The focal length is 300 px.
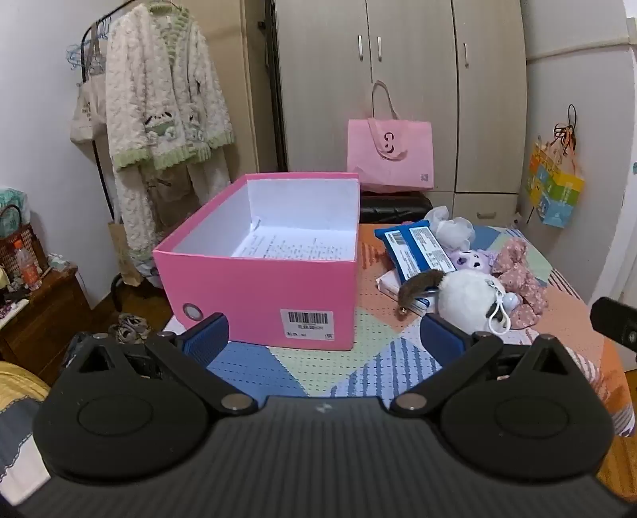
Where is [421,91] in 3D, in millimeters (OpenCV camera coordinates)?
(384, -593, 985)

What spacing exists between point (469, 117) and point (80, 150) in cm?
176.8

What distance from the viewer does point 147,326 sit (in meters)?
1.186

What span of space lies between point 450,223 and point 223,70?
1.172 metres

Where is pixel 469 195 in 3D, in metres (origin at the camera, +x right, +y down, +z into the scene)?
(0.638, -0.219, 1.163)

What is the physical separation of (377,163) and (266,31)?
2.554ft

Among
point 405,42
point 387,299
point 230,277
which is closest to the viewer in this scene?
point 230,277

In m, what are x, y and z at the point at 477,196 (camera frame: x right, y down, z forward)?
(0.681, -0.218, 1.160)

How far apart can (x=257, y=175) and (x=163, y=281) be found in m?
0.280

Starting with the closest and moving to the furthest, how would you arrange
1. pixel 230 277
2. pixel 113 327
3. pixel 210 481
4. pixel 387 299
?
pixel 210 481 → pixel 230 277 → pixel 387 299 → pixel 113 327

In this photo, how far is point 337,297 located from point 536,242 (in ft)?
3.816

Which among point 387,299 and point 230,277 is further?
point 387,299

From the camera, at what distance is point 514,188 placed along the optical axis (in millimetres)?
1122

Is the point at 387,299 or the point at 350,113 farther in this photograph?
the point at 350,113

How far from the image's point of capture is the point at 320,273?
24.4 cm

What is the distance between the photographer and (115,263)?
133.6 cm

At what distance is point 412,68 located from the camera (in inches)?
37.29

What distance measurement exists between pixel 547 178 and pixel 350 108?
0.760 meters

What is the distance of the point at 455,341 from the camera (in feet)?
0.330

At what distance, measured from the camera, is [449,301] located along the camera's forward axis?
0.288m

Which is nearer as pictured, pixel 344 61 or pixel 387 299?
pixel 387 299

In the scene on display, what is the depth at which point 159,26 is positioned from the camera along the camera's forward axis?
71.9 centimetres

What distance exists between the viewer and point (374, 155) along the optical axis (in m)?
1.013
